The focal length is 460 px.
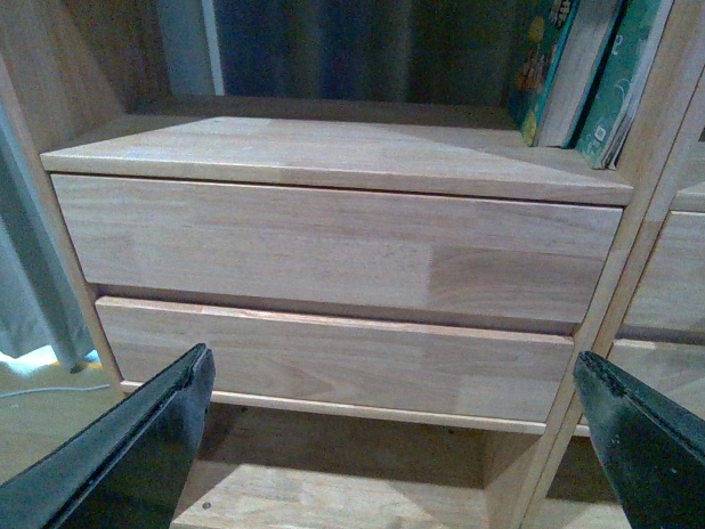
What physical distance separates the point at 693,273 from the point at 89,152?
59.5 cm

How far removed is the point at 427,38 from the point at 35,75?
547mm

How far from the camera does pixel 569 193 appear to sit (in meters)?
0.399

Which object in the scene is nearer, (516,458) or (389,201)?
(389,201)

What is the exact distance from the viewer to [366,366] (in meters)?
0.532

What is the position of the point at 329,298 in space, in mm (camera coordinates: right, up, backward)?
(-25, -36, -486)

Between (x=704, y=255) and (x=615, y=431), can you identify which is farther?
(x=704, y=255)

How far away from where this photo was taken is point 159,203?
44.9cm

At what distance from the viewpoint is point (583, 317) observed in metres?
0.465

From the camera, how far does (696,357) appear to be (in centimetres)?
47.9

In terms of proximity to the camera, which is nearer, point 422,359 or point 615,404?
point 615,404

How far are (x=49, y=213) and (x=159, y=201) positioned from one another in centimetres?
13.1

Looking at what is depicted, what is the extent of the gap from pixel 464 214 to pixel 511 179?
50 millimetres

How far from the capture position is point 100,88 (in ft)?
1.725

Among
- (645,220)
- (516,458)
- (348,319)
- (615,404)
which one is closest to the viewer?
(615,404)

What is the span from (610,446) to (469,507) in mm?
843

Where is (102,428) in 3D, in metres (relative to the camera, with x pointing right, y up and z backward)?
(-0.040, -0.026, -0.072)

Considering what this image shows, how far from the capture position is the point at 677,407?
0.080 m

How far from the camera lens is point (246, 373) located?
562 millimetres

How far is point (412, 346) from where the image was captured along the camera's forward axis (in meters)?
0.507

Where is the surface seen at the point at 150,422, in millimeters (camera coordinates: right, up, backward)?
(-34, -26, -75)

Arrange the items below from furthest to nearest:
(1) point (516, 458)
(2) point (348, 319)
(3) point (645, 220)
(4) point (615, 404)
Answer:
(1) point (516, 458) → (2) point (348, 319) → (3) point (645, 220) → (4) point (615, 404)

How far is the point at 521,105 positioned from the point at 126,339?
1.854 ft
